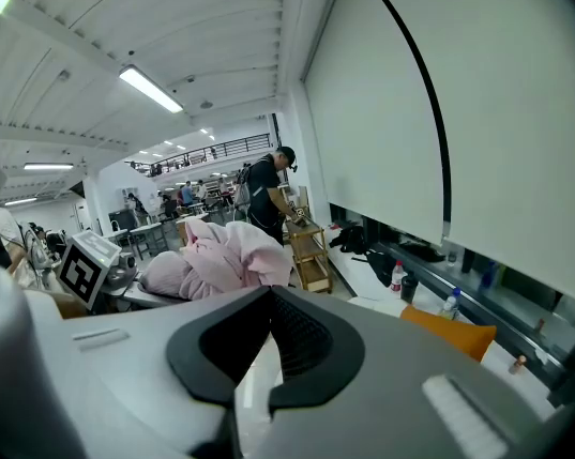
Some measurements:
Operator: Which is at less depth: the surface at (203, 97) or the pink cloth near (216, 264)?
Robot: the pink cloth near (216, 264)
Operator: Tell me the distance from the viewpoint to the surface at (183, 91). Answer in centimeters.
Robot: 170.6 cm
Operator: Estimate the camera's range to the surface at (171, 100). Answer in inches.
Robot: 57.0 in
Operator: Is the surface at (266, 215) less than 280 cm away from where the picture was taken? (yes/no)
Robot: yes
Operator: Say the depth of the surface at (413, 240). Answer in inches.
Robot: 53.1 in
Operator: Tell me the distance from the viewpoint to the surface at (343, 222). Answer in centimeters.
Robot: 232.2 cm
